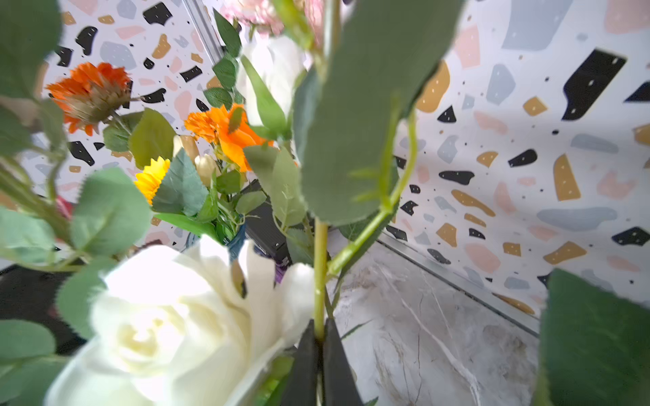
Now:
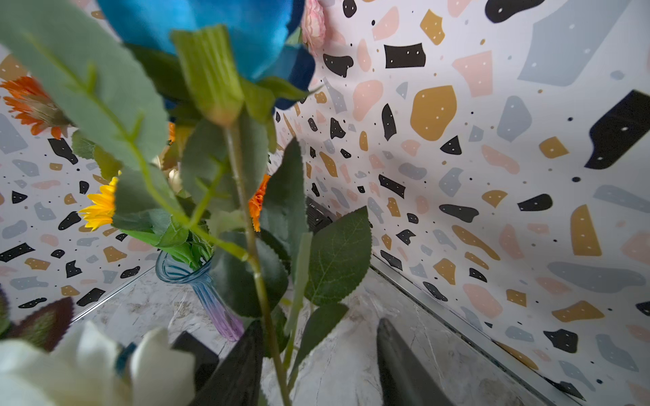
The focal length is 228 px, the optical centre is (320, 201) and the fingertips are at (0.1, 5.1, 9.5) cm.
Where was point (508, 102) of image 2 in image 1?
[494, 70]
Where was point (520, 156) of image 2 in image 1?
[507, 118]
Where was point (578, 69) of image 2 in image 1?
[551, 34]
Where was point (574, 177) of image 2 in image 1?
[553, 130]
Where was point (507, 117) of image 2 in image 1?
[494, 83]
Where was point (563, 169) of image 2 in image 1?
[544, 124]
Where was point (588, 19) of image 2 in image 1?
out of view
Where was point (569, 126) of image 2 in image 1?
[546, 85]
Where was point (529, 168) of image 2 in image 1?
[516, 128]
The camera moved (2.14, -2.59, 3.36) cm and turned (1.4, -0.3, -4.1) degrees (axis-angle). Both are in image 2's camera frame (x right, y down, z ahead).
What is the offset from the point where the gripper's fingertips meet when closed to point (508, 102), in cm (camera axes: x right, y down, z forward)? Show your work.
In image 1: (494, 70)
Lens distortion: small, but non-square pixels can throw off triangulation
Estimated depth: about 21.8 cm
Right of the camera: about 18.1 cm
Down from the camera: about -8.8 cm
From the fingertips = (right, down, depth) - fingertips = (18.1, -8.8, 21.8) - (0.1, 5.1, 9.5) = (18.0, -13.9, 12.3) cm
Between the fingers? no
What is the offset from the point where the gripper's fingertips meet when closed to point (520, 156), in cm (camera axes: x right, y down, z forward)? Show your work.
In image 1: (507, 118)
Lens distortion: small, but non-square pixels can throw off triangulation
Estimated depth: about 23.2 cm
Right of the camera: about 20.5 cm
Down from the camera: about -4.3 cm
From the fingertips = (right, down, depth) - fingertips = (20.5, -4.3, 23.2) - (0.1, 5.1, 9.5) = (20.4, -9.4, 13.7) cm
Between the fingers? no
